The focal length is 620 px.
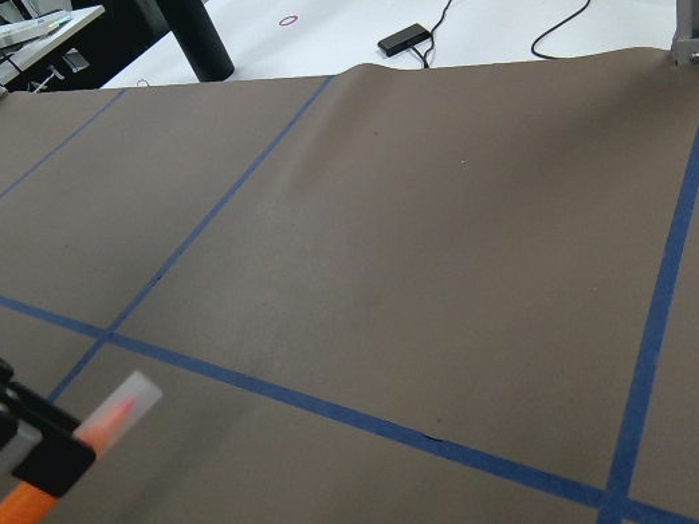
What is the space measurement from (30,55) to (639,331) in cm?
194.2

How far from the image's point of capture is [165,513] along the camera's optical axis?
0.377 metres

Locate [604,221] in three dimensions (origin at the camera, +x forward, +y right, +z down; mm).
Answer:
(421, 171, -27)

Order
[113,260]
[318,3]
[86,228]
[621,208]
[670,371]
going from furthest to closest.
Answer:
[318,3] → [86,228] → [113,260] → [621,208] → [670,371]

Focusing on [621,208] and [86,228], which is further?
[86,228]

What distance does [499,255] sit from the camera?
17.02 inches

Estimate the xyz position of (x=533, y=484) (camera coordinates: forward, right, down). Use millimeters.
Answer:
(316, 92, 111)

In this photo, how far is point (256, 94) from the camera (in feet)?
2.503

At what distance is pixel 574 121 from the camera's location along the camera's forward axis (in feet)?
1.668

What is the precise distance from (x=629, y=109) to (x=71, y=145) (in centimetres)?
71.6

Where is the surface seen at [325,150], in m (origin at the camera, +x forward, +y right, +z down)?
(0.613, -0.024, -0.111)

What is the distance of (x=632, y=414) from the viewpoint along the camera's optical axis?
32.4 cm

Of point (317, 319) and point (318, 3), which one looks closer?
point (317, 319)

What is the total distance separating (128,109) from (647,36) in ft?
2.285

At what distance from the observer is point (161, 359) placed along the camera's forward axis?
476mm

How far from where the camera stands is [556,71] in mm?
569

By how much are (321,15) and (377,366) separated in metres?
0.963

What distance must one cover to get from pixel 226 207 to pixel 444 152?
21.7cm

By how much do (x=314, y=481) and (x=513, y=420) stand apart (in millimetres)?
117

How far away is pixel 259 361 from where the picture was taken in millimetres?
440

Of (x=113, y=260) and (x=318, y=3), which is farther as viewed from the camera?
(x=318, y=3)

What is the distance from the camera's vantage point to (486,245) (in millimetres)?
444

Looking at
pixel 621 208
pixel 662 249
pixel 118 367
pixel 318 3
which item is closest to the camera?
pixel 662 249
